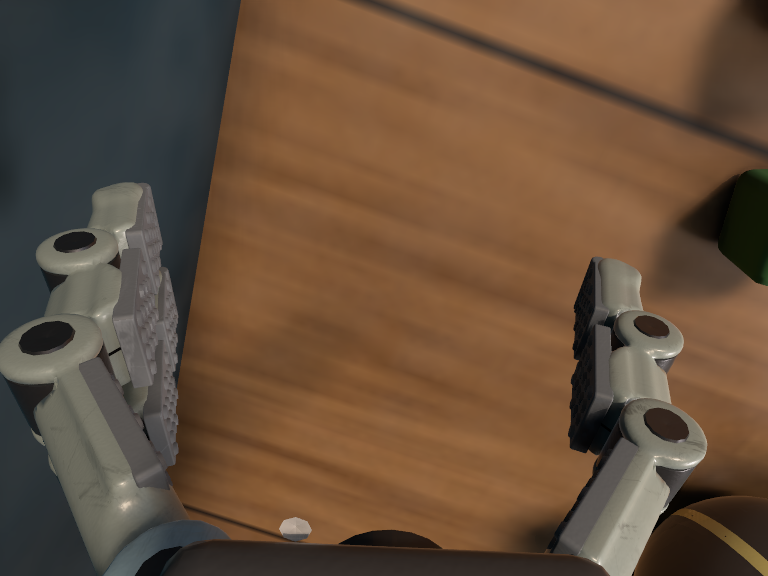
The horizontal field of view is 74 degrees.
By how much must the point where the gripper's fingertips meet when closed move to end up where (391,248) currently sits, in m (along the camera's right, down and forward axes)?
(0.007, -0.022, 0.206)

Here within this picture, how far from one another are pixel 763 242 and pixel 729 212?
1.55 inches

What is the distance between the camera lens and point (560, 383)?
0.388 meters

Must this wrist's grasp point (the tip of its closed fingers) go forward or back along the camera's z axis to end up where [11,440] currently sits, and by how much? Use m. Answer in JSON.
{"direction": "forward", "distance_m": 0.069}

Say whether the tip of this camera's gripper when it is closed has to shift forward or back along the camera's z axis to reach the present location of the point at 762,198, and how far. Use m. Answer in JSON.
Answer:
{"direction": "forward", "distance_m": 0.129}

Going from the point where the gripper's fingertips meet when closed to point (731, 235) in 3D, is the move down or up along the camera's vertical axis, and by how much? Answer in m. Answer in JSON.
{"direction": "up", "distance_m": 0.026}

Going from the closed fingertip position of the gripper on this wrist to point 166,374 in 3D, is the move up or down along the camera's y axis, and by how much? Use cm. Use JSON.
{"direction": "down", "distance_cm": 2.6}

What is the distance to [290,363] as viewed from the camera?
16.10 inches

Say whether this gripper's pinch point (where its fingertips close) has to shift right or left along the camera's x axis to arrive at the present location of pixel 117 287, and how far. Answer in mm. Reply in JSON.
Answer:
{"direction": "left", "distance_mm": 48}

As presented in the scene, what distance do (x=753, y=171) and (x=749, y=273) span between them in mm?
60

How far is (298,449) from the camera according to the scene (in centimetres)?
45.3

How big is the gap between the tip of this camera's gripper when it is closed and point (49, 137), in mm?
125

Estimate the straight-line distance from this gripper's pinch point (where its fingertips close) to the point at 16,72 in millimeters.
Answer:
122

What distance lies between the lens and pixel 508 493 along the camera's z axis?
449 millimetres

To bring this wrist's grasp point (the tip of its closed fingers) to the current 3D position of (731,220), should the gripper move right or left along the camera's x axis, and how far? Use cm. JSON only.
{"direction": "right", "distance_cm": 21.0}

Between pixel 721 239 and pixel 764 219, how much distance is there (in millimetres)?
42

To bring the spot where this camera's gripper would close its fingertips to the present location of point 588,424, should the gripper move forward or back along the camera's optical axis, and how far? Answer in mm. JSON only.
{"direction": "back", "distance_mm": 41}

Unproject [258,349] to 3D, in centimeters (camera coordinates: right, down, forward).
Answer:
(-10.0, 4.9, 40.6)

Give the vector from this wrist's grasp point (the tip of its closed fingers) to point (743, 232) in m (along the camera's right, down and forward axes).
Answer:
(0.208, -0.026, 0.145)

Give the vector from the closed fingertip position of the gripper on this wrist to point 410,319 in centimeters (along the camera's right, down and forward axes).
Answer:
(2.2, 2.9, 23.1)
